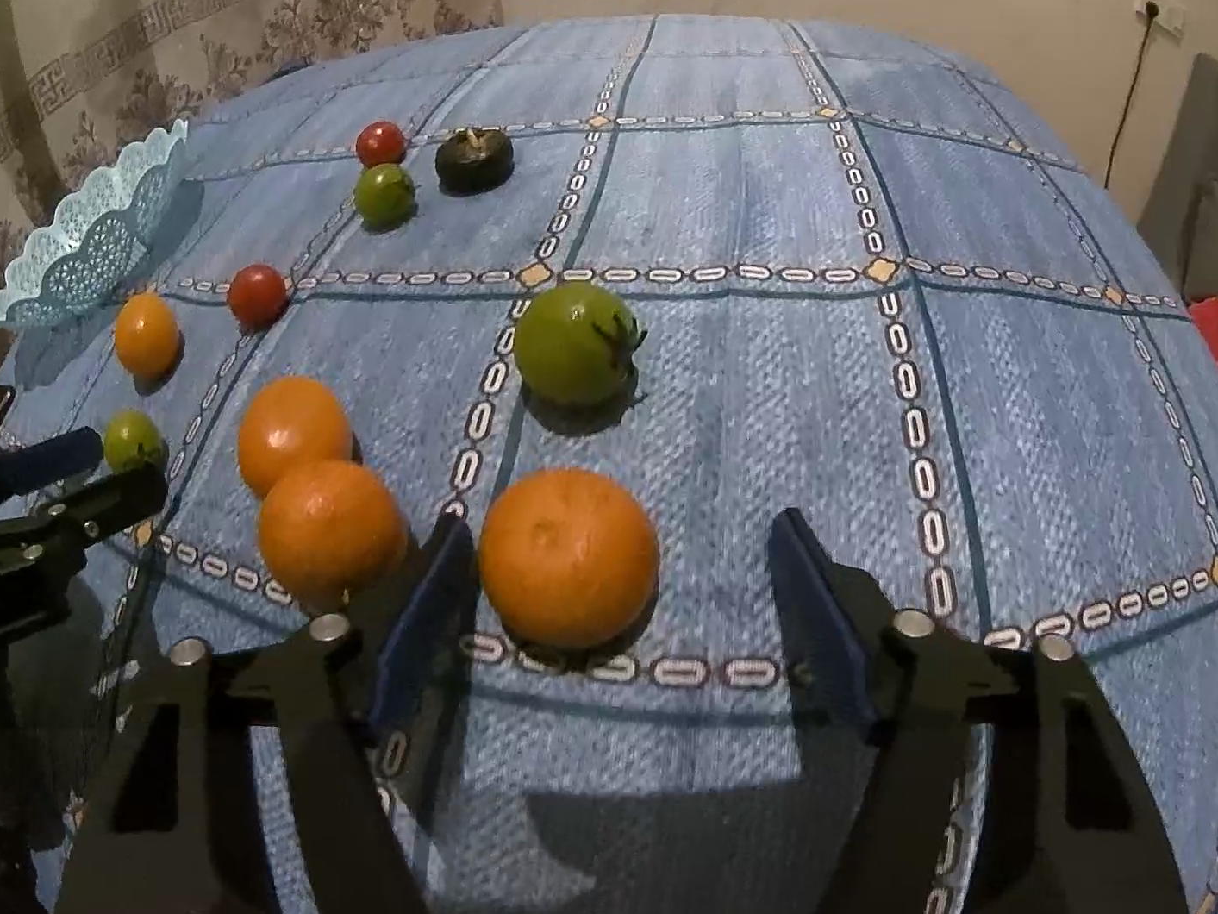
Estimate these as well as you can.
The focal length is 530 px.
In the real world, how wide is the orange near (565, 549)? 0.036 m
What is the distance between the camera and the orange near (565, 549)? 0.096 m
What is the depth value of the red fruit near (259, 296)? 0.180 m
What's the depth to the blue patterned cloth? 0.150 m
